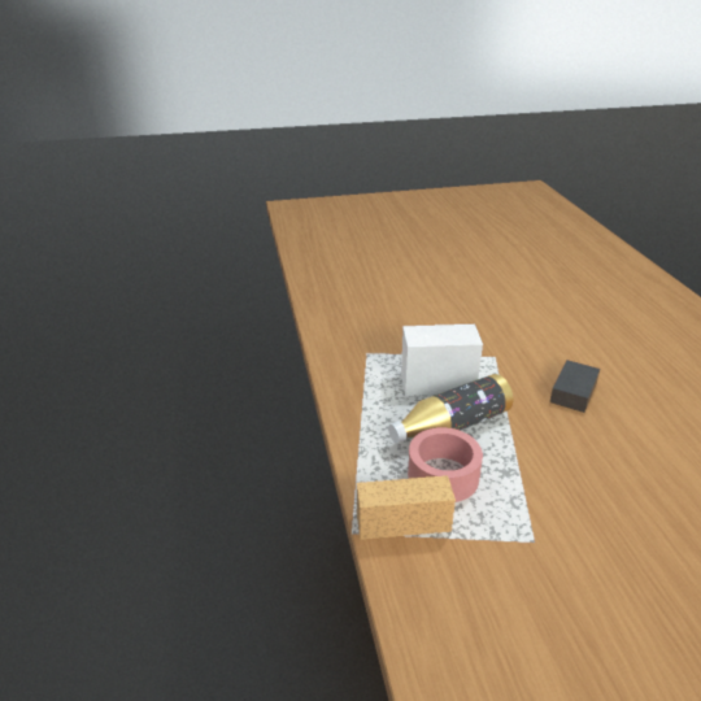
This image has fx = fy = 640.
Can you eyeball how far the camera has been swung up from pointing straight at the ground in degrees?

57 degrees

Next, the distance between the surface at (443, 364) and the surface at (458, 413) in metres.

0.112 m

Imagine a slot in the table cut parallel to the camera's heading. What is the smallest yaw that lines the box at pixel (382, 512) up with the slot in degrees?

85 degrees

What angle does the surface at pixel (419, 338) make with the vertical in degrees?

90 degrees

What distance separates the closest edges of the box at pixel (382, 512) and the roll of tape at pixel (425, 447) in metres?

0.007 m

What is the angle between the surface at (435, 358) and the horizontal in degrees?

90 degrees

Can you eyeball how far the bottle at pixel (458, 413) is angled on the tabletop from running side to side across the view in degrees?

29 degrees

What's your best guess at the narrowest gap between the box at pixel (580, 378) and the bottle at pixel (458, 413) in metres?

0.084 m

